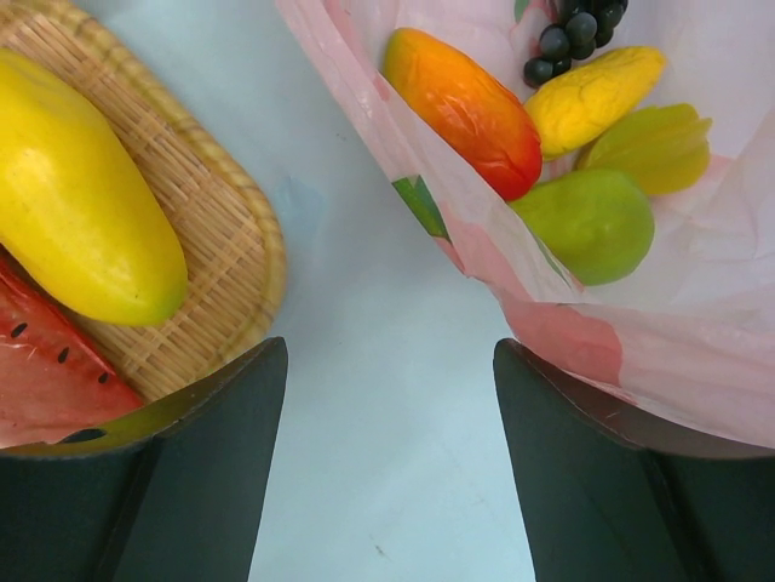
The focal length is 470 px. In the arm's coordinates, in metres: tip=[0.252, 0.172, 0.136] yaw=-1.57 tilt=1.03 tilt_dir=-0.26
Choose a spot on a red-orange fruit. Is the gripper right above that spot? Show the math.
Red-orange fruit: at (466, 108)
Spot straight below the gripper: (299, 338)
Offset right in the picture ≈ 0.075 m
Offset up in the picture ≈ 0.119 m
Picture right, in the arm's axes = (cos(yaw), sin(yaw)) = (cos(-1.57), sin(-1.57)) = (0.001, -1.000)
Picture up, in the arm's axes = (-sin(yaw), cos(yaw)) = (1.000, 0.001)
Move = offset right * picture right + offset up * picture up = 0.075 * (0.001, -1.000) + 0.119 * (1.000, 0.001) = (0.119, -0.075) m
Goal = tip + move = (0.252, 0.172) + (0.119, -0.075) = (0.371, 0.097) m
Distance to move = sqrt(0.119^2 + (-0.075)^2) = 0.141 m
Lined up (within 0.02 m)? 0.141 >= 0.02, so no
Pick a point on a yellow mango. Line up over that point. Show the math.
Yellow mango: at (85, 194)
Spot straight below the gripper: (299, 338)
Offset right in the picture ≈ -0.090 m
Offset up in the picture ≈ 0.051 m
Picture right, in the arm's axes = (cos(yaw), sin(yaw)) = (cos(-1.57), sin(-1.57)) = (0.001, -1.000)
Picture up, in the arm's axes = (-sin(yaw), cos(yaw)) = (1.000, 0.001)
Move = offset right * picture right + offset up * picture up = -0.090 * (0.001, -1.000) + 0.051 * (1.000, 0.001) = (0.051, 0.090) m
Goal = tip + move = (0.252, 0.172) + (0.051, 0.090) = (0.303, 0.262) m
Distance to move = sqrt(0.051^2 + 0.090^2) = 0.103 m
Lined up before the move (within 0.02 m)? 0.103 >= 0.02, so no
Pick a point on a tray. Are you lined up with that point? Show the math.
Tray: at (206, 261)
Spot straight below the gripper: (299, 338)
Offset right in the picture ≈ -0.049 m
Offset up in the picture ≈ 0.037 m
Picture right, in the arm's axes = (cos(yaw), sin(yaw)) = (cos(-1.57), sin(-1.57)) = (0.001, -1.000)
Picture up, in the arm's axes = (-sin(yaw), cos(yaw)) = (1.000, 0.001)
Move = offset right * picture right + offset up * picture up = -0.049 * (0.001, -1.000) + 0.037 * (1.000, 0.001) = (0.037, 0.049) m
Goal = tip + move = (0.252, 0.172) + (0.037, 0.049) = (0.289, 0.221) m
Distance to move = sqrt(0.037^2 + 0.049^2) = 0.061 m
Lined up (within 0.02 m)? 0.061 >= 0.02, so no
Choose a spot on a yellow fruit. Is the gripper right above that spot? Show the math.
Yellow fruit: at (593, 95)
Spot straight below the gripper: (299, 338)
Offset right in the picture ≈ 0.169 m
Offset up in the picture ≈ 0.147 m
Picture right, in the arm's axes = (cos(yaw), sin(yaw)) = (cos(-1.57), sin(-1.57)) = (0.001, -1.000)
Picture up, in the arm's axes = (-sin(yaw), cos(yaw)) = (1.000, 0.001)
Move = offset right * picture right + offset up * picture up = 0.169 * (0.001, -1.000) + 0.147 * (1.000, 0.001) = (0.147, -0.169) m
Goal = tip + move = (0.252, 0.172) + (0.147, -0.169) = (0.399, 0.003) m
Distance to move = sqrt(0.147^2 + (-0.169)^2) = 0.224 m
Lined up (within 0.02 m)? 0.224 >= 0.02, so no
